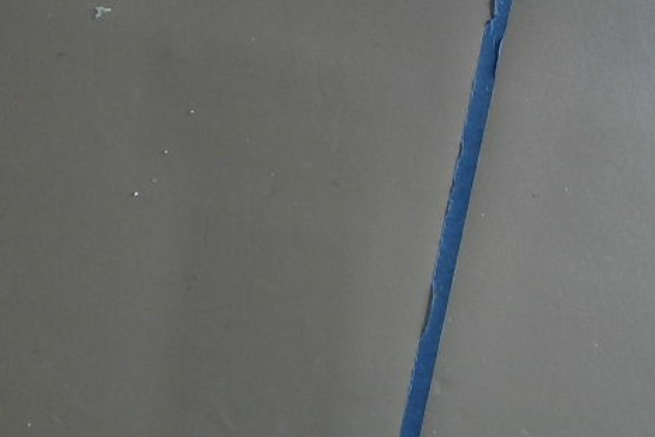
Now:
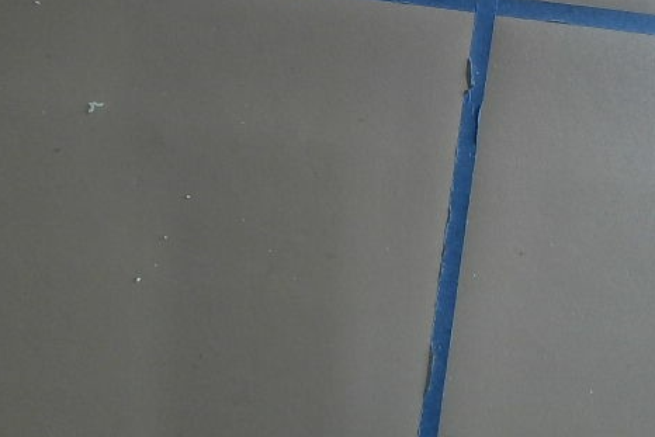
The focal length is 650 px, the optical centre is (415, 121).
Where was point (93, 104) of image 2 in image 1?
[100, 9]
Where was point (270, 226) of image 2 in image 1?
[274, 149]
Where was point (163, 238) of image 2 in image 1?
[164, 153]
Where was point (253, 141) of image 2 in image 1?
[263, 59]
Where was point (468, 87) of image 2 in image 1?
[491, 17]
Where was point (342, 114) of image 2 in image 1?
[356, 37]
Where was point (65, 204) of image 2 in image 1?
[66, 111]
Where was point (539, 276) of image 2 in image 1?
[550, 220]
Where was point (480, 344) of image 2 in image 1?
[483, 287]
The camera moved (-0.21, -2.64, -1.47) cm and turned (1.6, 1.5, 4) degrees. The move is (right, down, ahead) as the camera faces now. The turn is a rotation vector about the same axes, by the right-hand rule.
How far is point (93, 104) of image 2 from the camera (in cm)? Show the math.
In image 1: (100, 9)
Lens distortion: small
With the camera's turn undone = (100, 9) rotated by (-1.6, -1.5, -4) degrees = (74, 49)
Parallax in y = 49 − 104 = -55 px
Pixels from centre = 49 − 121 = -72 px
Depth = (focal length × move down − pixels from centre × move ahead) ÷ parallax = (650 × (-2.64) − (-72) × (-1.47)) ÷ (-55) = (-1716 − 105.84) ÷ (-55) = -1821.84 ÷ (-55) = 33.1 cm
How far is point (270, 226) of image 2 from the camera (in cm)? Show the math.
In image 1: (274, 149)
Lens distortion: small
With the camera's turn undone = (274, 149) rotated by (-1.6, -1.5, -4) degrees = (259, 178)
Parallax in y = 178 − 226 = -48 px
Pixels from centre = 178 − 121 = 57 px
Depth = (focal length × move down − pixels from centre × move ahead) ÷ parallax = (650 × (-2.64) − 57 × (-1.47)) ÷ (-48) = (-1716 − (-83.79)) ÷ (-48) = -1632.21 ÷ (-48) = 34.0 cm
